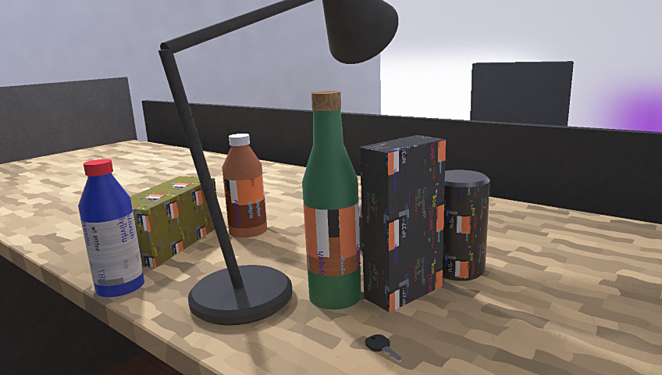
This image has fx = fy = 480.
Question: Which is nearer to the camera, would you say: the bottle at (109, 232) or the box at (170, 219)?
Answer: bottle

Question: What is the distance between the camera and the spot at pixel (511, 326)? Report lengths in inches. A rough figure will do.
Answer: 19

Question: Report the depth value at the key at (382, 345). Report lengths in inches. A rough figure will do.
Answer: 18

